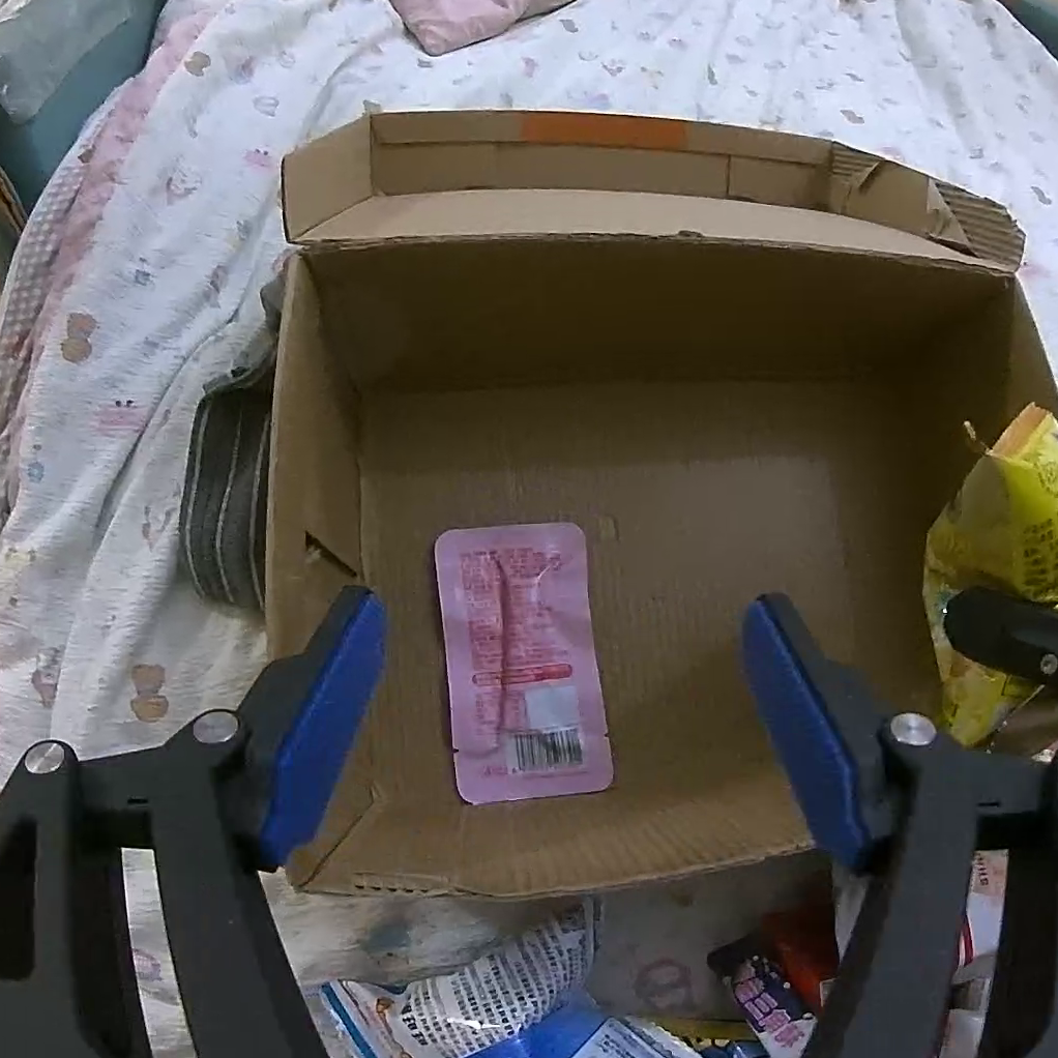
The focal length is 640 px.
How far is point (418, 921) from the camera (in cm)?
17.4
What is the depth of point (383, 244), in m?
0.18
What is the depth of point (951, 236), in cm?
25.7
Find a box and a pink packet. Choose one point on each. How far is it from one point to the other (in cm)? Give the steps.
Box: pixel (652, 332), depth ≈ 24.6 cm
Pink packet: pixel (523, 664), depth ≈ 23.3 cm
Offset in the image plane ≈ 13.7 cm
Depth offset = 24.6 − 23.3 = 1.3 cm
Distance = √(offset in the image plane² + depth offset²) = √(13.7² + 1.3²) = 13.8 cm
